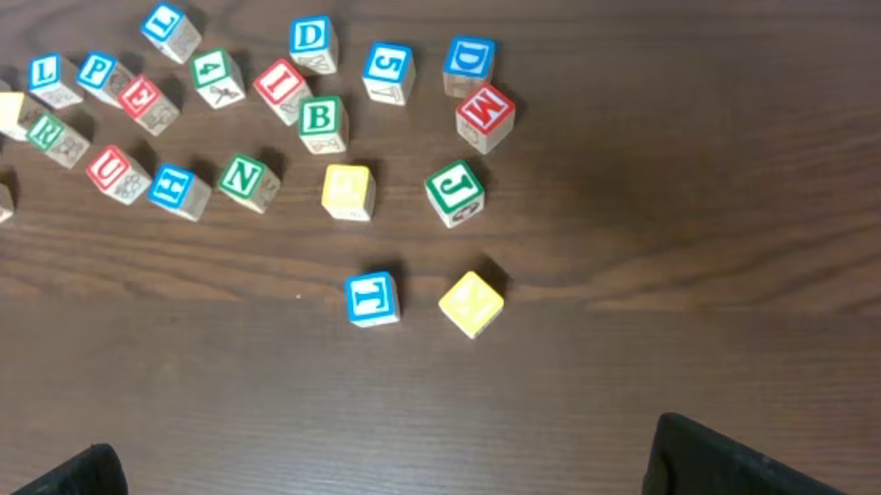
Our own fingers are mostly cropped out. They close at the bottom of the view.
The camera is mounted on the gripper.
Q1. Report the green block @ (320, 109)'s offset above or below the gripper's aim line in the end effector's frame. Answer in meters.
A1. The up/down offset of the green block @ (320, 109) from the tool axis, in the gripper's own frame, is 0.031 meters up.

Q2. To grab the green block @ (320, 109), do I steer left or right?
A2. It's left for the green block @ (320, 109).

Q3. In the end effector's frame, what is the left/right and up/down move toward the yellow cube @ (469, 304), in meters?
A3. The gripper should go 0.060 meters to the right and 0.076 meters down.

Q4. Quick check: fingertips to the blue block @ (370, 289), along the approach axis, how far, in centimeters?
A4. 23.7 centimeters from the fingertips.

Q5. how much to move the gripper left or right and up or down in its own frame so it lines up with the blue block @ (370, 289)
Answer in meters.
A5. To center the blue block @ (370, 289) on the tool axis, the gripper moves 0.002 meters to the left and 0.074 meters down.

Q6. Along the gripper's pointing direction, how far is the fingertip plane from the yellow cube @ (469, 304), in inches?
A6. About 8.7 inches along the axis.

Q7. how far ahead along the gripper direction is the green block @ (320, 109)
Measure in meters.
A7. Approx. 0.322 meters.

